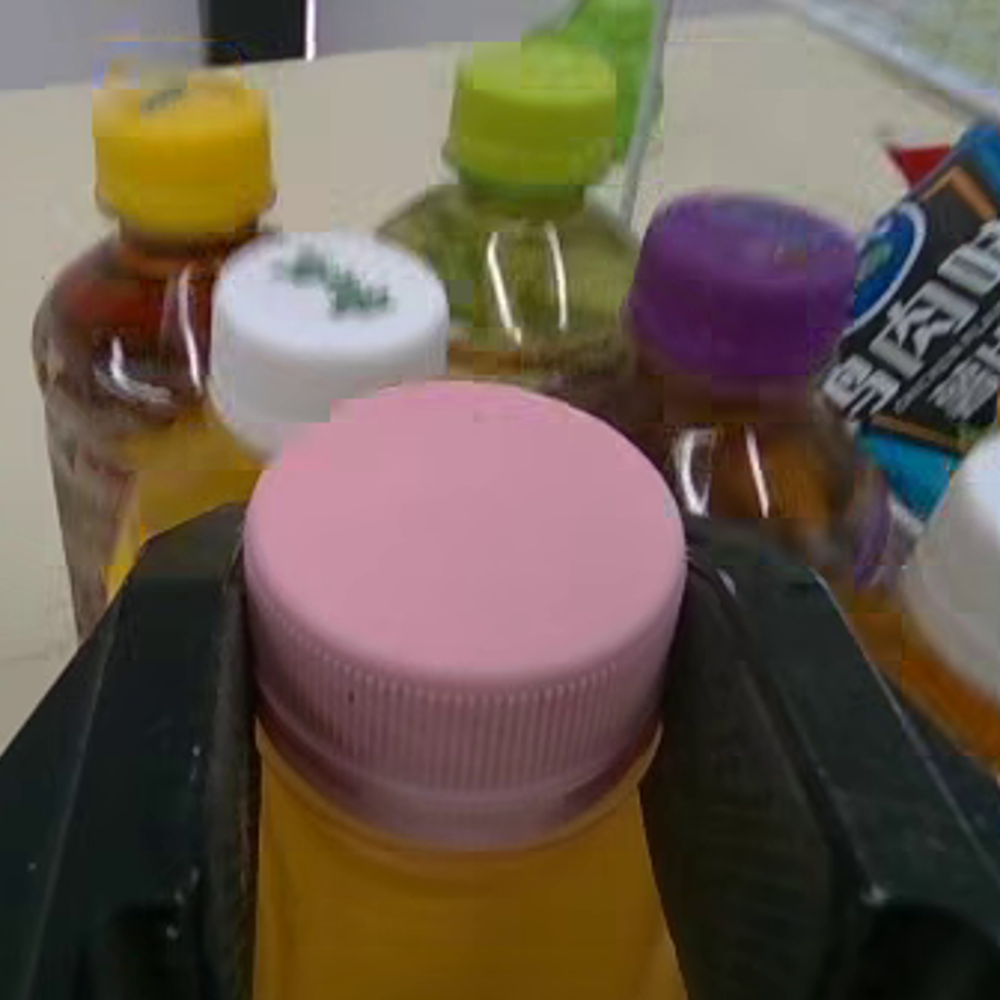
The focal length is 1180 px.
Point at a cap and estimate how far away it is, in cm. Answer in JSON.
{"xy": [465, 563], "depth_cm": 8.1}
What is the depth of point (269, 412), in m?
0.146
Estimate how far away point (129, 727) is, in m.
0.066
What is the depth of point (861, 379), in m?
0.302
